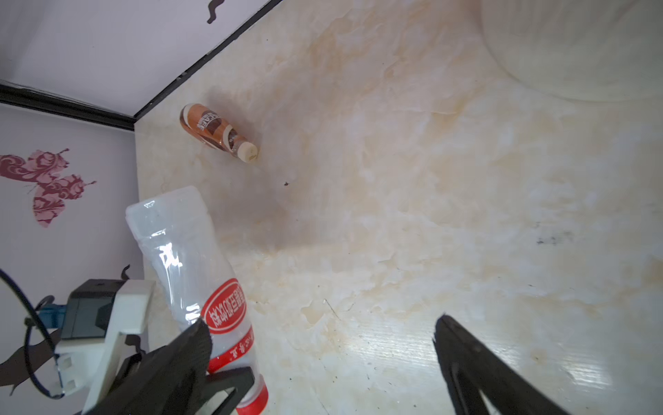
The straight-line distance between the gripper tips and the brown Nescafe bottle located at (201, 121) is 418 millimetres.
In the photo, the white cap located at (247, 151) is found to the left of the gripper.
The forward distance from the fingertips along the tool axis to the white cap located at (247, 151) is 325 millimetres.
